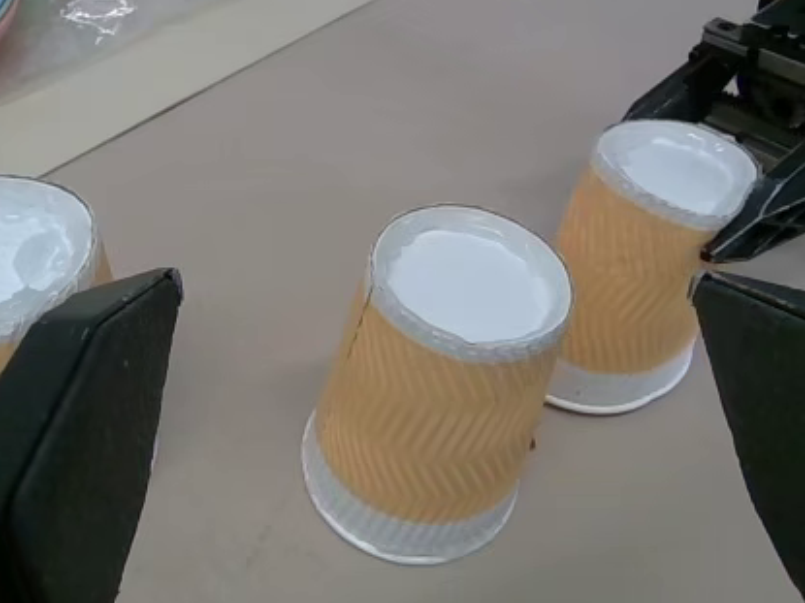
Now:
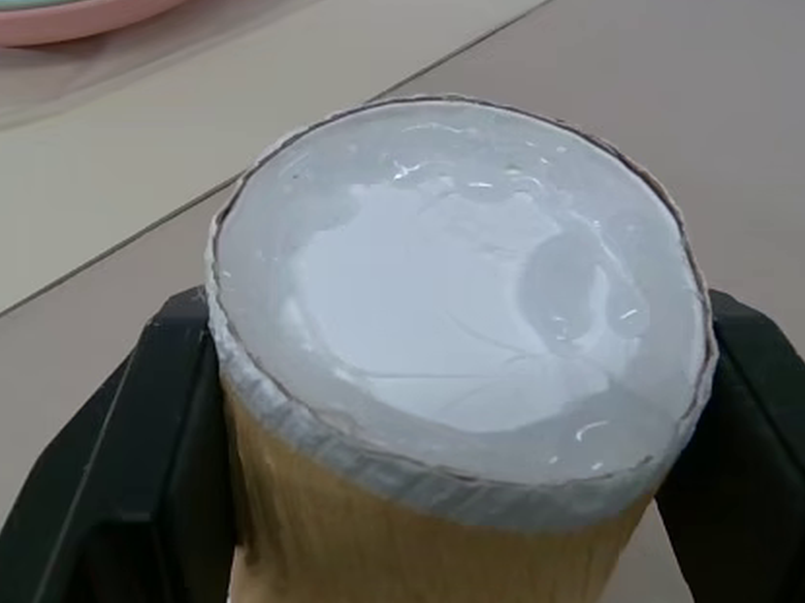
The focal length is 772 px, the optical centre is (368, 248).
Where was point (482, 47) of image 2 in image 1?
[169, 114]
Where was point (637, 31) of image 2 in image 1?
[286, 99]
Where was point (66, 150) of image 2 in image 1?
out of view
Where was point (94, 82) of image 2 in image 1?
out of view
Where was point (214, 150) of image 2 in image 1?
out of view
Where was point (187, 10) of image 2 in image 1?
out of view
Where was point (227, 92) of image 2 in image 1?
out of view
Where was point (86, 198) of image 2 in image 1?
out of view
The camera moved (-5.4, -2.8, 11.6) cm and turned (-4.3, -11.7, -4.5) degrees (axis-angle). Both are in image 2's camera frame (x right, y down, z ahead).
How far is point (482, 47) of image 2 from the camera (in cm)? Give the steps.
Match in image 1: (169, 114)
Lens distortion: small
Without the rotation = (169, 114) rotated by (4.3, 11.7, 4.5) degrees = (342, 49)
Disparity in x = 342 - 482 = -140 px
Pixels from centre = 342 - 368 = -26 px
Depth = (focal length × move right - pixels from centre × move ahead) / disparity = (772 × (-5.4) - (-26) × 11.6) / (-140) = (-4168.8 - (-301.6)) / (-140) = -3867.2 / (-140) = 27.6 cm
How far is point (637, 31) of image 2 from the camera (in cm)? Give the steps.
Match in image 1: (286, 99)
Lens distortion: small
Without the rotation = (286, 99) rotated by (4.3, 11.7, 4.5) degrees = (459, 38)
Disparity in x = 459 - 637 = -178 px
Pixels from centre = 459 - 368 = 91 px
Depth = (focal length × move right - pixels from centre × move ahead) / disparity = (772 × (-5.4) - 91 × 11.6) / (-178) = (-4168.8 - 1055.6) / (-178) = -5224.4 / (-178) = 29.4 cm
